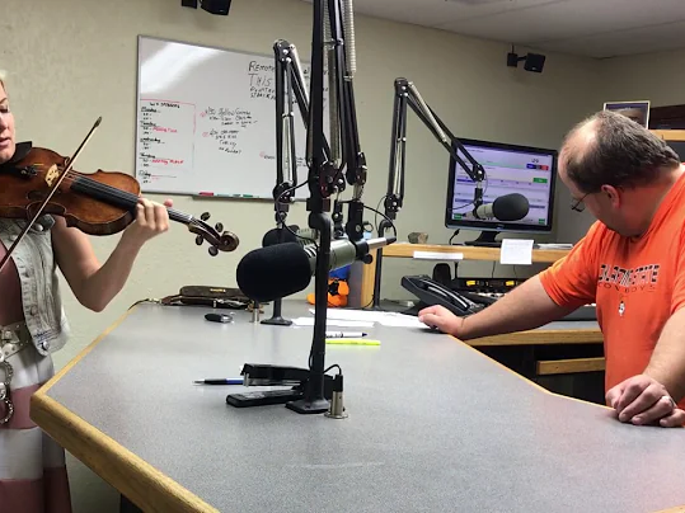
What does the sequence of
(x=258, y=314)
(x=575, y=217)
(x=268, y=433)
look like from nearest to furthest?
(x=268, y=433) → (x=258, y=314) → (x=575, y=217)

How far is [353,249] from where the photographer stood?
117 centimetres

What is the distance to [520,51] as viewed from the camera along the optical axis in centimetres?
431

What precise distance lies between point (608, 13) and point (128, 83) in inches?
90.5

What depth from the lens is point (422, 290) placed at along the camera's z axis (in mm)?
2486

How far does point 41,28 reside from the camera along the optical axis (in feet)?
9.64

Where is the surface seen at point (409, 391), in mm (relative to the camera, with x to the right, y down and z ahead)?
(121, 243, 1320)

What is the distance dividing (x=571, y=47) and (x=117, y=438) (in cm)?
405

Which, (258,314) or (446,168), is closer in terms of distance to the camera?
(258,314)

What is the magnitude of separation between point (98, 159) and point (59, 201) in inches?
63.7

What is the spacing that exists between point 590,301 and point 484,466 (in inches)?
46.9

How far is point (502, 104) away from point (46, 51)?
2.52 metres

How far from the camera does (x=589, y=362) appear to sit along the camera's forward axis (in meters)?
2.61

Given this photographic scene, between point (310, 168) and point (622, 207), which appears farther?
point (622, 207)

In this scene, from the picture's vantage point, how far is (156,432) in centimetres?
98

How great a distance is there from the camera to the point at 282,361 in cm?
151

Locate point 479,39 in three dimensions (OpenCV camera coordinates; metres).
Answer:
(0.77, -1.22, 4.17)

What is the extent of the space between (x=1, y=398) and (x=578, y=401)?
1.09 m

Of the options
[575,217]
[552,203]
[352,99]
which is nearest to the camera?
[352,99]

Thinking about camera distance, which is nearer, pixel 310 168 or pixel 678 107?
pixel 310 168

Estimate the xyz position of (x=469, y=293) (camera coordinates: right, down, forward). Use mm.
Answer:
(465, 138, 2705)

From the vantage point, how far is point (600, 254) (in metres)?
1.86

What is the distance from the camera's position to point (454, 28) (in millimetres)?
3962
